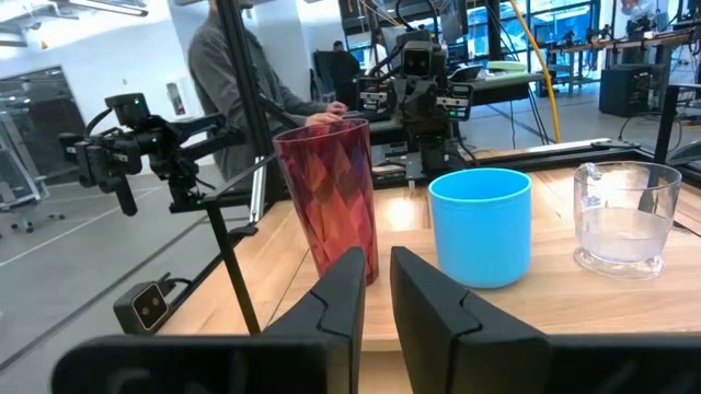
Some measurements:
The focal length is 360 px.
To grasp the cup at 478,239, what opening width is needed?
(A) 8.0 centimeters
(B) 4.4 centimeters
(A)
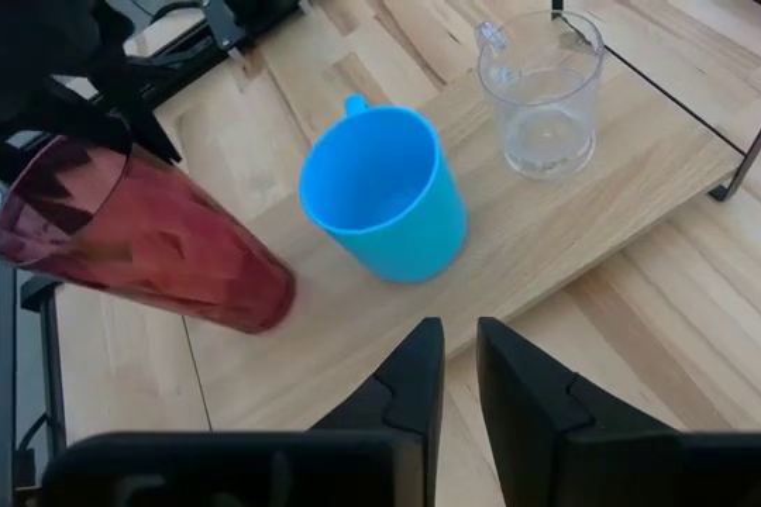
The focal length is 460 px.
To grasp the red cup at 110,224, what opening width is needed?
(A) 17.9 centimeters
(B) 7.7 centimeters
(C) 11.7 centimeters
(B)
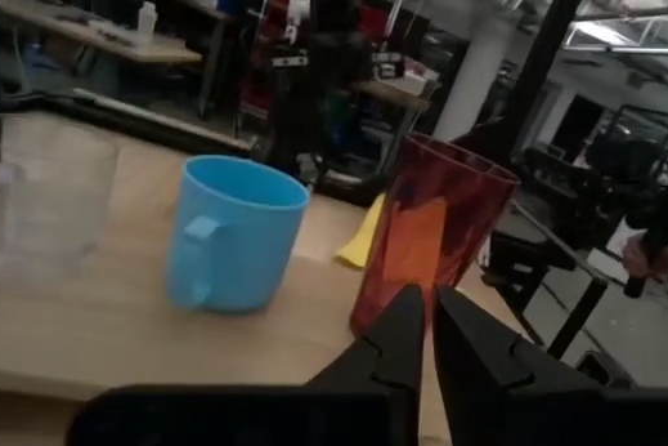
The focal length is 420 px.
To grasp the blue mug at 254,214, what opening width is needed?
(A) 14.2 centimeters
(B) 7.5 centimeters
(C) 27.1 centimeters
(B)
